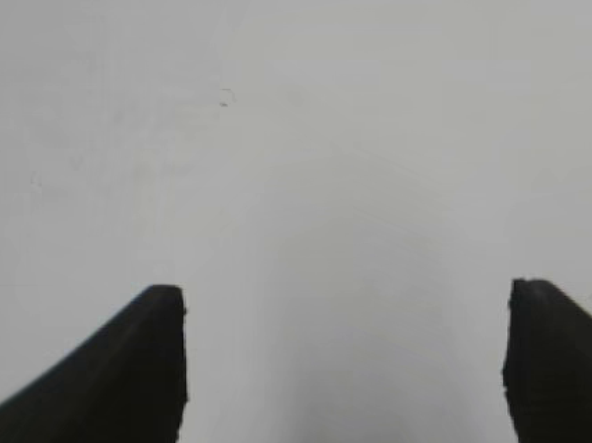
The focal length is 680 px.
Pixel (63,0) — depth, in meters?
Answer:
0.507
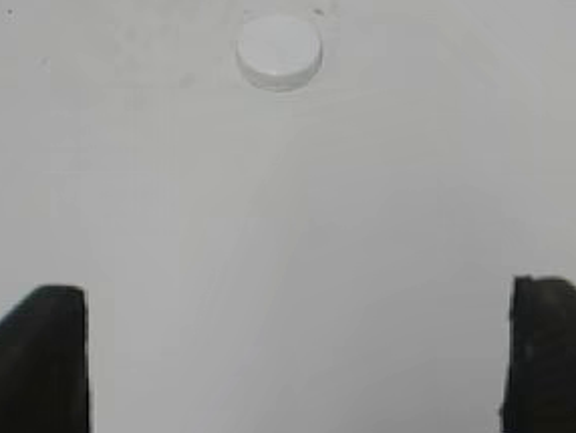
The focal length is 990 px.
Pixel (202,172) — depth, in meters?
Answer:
0.395
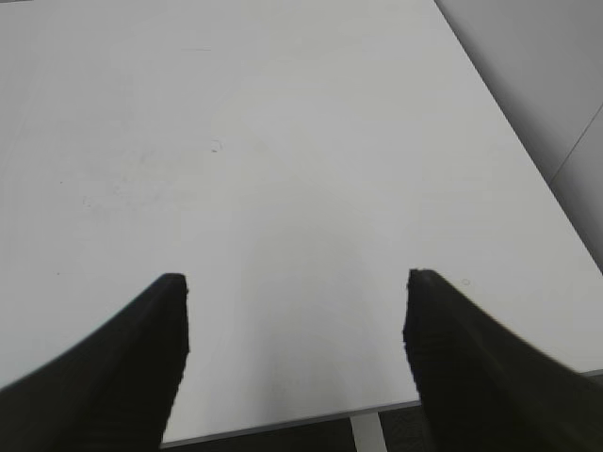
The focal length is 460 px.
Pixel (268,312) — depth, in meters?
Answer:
0.346
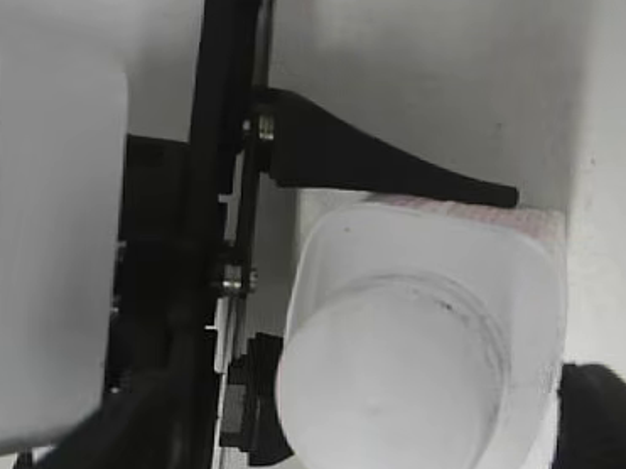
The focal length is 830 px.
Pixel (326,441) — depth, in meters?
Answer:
0.138
